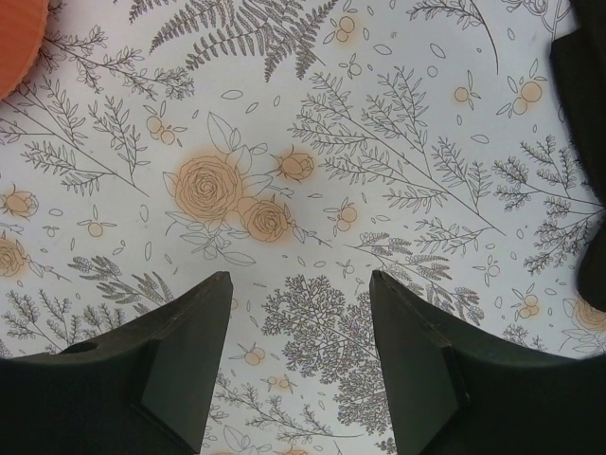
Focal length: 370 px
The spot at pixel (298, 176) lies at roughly 22.9 cm from the camera.
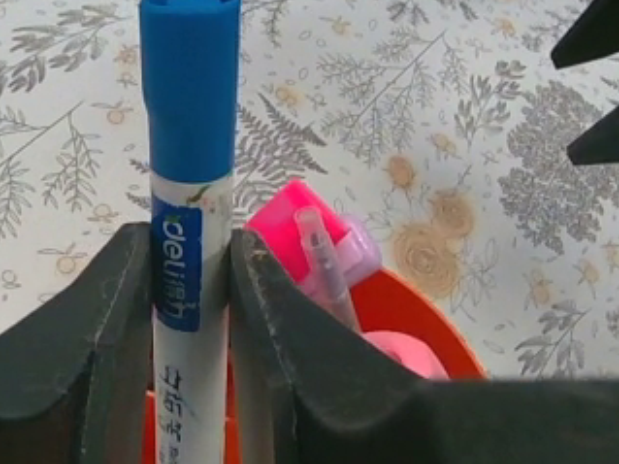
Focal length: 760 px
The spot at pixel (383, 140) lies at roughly 46.6 cm from the camera.
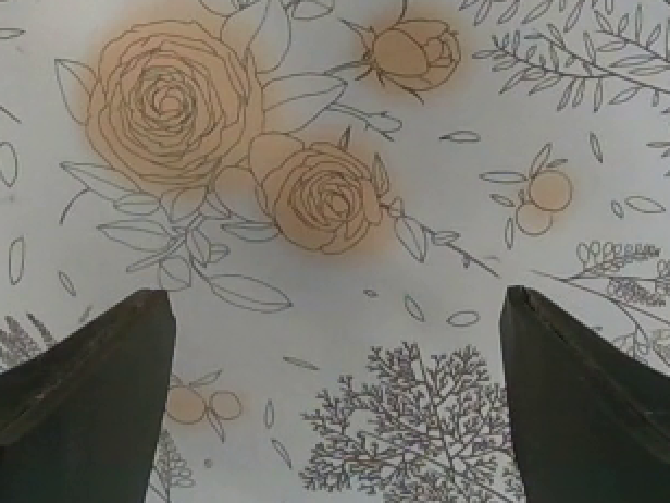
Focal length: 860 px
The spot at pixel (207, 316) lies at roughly 21.3 cm from the camera.
